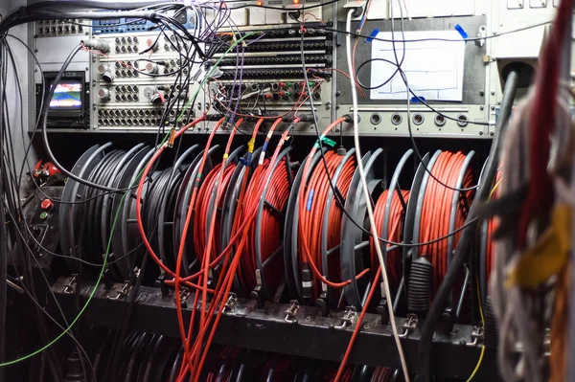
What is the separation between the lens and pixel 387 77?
8.98ft

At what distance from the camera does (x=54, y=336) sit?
2.99 m

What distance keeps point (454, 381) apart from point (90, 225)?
81.9 inches

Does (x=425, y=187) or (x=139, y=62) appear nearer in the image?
(x=425, y=187)

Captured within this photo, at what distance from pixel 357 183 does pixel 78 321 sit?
64.1 inches

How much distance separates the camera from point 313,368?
2740 millimetres

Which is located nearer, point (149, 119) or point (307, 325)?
point (307, 325)

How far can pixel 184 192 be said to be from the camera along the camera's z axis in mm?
2760

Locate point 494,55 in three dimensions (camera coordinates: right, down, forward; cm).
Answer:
(97, -64, 256)

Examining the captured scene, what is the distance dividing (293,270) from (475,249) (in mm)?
798

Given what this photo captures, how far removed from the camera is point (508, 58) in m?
2.11

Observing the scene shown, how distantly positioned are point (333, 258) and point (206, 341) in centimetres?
73

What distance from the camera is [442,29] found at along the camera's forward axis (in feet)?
8.66

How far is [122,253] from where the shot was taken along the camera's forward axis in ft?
9.32

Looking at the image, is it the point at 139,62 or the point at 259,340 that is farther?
the point at 139,62

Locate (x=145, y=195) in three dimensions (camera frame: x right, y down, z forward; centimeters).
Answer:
(-74, 2, 284)

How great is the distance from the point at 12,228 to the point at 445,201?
2318 mm

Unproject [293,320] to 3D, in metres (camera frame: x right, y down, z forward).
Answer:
(0.03, 0.58, 2.43)

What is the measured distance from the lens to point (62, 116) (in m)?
3.34

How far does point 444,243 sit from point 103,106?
84.3 inches

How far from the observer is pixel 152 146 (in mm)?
3355
